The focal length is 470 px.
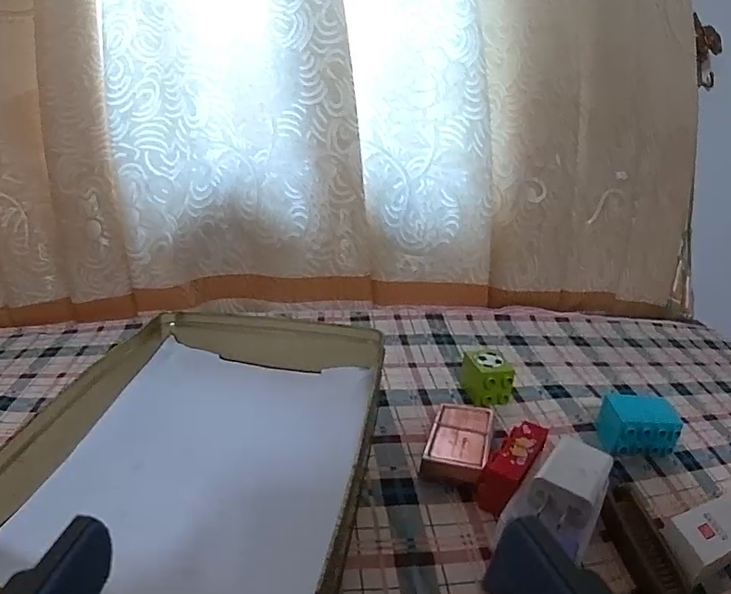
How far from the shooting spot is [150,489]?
0.790 feet

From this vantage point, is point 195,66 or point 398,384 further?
point 195,66

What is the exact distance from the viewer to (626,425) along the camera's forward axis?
298mm

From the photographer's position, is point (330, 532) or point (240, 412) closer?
point (330, 532)

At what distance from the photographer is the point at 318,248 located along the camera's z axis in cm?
52.4

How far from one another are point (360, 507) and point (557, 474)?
11.4 centimetres

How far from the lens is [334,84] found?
0.442 meters

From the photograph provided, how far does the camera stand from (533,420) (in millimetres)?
349

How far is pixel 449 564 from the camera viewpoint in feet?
0.704

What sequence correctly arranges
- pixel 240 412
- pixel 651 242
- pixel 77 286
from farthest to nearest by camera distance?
1. pixel 651 242
2. pixel 77 286
3. pixel 240 412

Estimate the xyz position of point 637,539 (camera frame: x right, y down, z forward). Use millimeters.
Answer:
(162, 127, 211)

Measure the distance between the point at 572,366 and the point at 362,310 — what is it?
241 mm

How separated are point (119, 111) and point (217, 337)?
10.36 inches

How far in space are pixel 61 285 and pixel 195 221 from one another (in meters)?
0.187

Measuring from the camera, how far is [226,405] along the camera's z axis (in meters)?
0.333

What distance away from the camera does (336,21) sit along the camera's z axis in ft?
1.370

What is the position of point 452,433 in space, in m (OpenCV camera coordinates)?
(0.059, 0.089, 0.300)

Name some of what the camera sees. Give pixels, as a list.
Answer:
- paper-lined gold metal tin (364, 353)
